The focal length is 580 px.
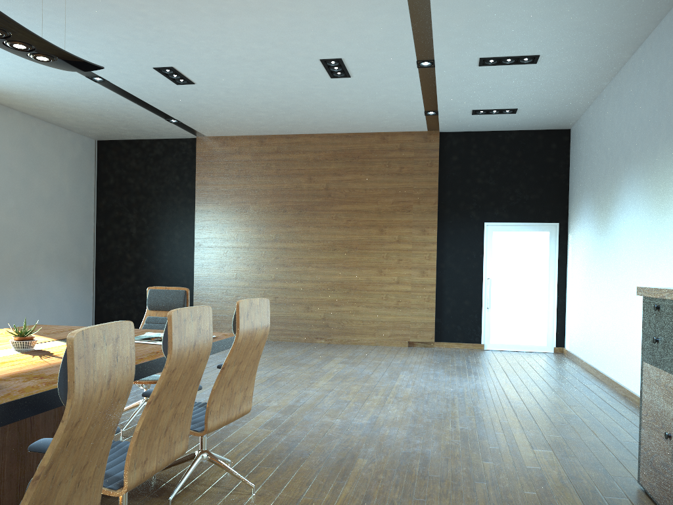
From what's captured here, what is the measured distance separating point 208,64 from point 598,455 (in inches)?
229

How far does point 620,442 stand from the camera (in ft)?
14.9

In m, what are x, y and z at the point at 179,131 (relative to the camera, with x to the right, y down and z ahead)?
(-2.80, -2.64, 10.41)

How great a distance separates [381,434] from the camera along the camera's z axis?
461 centimetres

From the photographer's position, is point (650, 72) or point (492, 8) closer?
point (492, 8)

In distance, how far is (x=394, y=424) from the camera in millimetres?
4938

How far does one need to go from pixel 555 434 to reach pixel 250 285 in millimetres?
6844

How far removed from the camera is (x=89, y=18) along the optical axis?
5.70m

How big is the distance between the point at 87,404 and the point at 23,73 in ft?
24.1

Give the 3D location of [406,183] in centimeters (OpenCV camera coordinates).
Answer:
(121, -165, 1004)

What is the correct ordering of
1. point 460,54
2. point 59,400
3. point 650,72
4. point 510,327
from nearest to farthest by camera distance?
point 59,400 → point 650,72 → point 460,54 → point 510,327

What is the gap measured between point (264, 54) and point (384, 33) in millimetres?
1455

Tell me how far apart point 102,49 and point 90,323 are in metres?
6.19

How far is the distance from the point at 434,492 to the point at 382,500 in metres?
0.34

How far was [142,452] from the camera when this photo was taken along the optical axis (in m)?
2.38

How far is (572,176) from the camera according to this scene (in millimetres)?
9366

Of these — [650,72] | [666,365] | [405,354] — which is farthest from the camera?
[405,354]

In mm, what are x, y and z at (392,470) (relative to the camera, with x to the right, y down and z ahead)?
(366, 1244, 3792)

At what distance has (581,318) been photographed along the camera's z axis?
335 inches

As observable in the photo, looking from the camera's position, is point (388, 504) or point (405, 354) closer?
point (388, 504)

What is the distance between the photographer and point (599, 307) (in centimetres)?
753

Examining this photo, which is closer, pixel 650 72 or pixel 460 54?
pixel 650 72

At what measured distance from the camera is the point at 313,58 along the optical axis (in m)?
6.67
